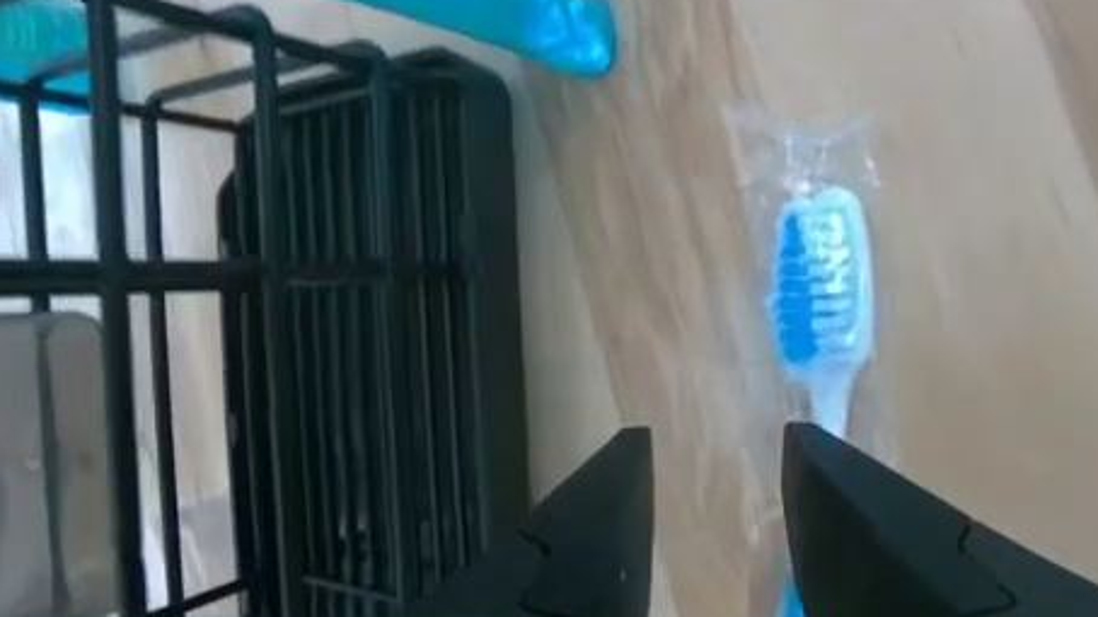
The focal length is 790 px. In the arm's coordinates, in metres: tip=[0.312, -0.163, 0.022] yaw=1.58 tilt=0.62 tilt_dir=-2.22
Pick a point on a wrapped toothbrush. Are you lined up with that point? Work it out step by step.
Wrapped toothbrush: at (825, 352)
Going straight down, the gripper lands at: (810, 417)
Gap right in the picture ~ 0.003 m
Gap up in the picture ~ 0.012 m
Picture right, in the arm's axes = (cos(yaw), sin(yaw)) = (cos(1.58), sin(1.58)) = (-0.009, 1.000)
Picture up, in the arm's axes = (-sin(yaw), cos(yaw)) = (-1.000, -0.009)
Move = gap right * picture right + gap up * picture up = 0.003 * (-0.009, 1.000) + 0.012 * (-1.000, -0.009) = (-0.012, 0.003) m
New position = tip + move = (0.312, -0.163) + (-0.012, 0.003) = (0.300, -0.160) m
Distance to move = sqrt((-0.012)**2 + 0.003**2) = 0.012 m
Lined up (within 0.02 m)? 0.012 < 0.02, so yes
